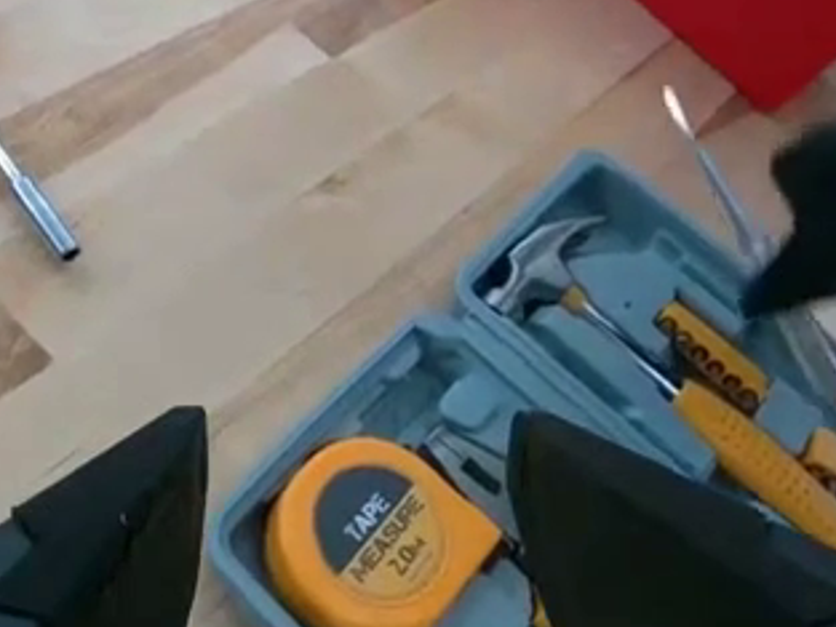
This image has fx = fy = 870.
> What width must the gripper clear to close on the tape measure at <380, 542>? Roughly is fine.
about 58 millimetres
